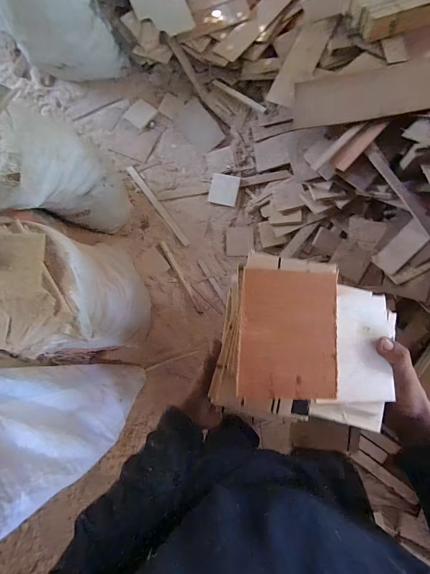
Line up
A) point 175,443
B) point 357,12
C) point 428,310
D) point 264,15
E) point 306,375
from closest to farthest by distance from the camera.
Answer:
point 306,375, point 175,443, point 428,310, point 357,12, point 264,15

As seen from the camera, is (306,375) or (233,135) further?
(233,135)

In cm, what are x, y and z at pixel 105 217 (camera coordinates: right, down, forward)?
(-41.7, -27.2, 124.6)

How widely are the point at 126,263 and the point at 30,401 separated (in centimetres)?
58.0

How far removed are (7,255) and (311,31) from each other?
1465 mm

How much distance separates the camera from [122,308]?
3.584 ft

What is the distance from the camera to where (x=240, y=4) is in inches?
54.74

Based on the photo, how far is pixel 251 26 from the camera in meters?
1.370

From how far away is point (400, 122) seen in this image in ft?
3.372

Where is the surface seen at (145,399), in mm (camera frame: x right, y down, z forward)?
(-266, 440, 1231)

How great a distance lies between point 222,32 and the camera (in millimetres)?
1380

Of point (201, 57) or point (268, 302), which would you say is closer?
point (268, 302)

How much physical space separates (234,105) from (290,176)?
1.488 ft

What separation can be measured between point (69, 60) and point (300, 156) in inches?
44.86

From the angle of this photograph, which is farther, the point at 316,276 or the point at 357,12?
the point at 357,12

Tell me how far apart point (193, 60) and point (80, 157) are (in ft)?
2.612

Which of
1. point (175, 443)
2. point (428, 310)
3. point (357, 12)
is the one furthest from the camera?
point (357, 12)

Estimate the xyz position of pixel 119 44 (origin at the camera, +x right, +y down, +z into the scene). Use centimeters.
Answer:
(-42.6, -110.8, 146.6)

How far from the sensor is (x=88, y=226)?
1.225 meters

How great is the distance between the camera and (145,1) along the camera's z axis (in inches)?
55.65

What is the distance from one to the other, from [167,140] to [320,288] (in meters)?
1.414

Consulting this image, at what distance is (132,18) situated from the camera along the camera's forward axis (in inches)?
55.02

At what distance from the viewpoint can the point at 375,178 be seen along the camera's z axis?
1.119 metres
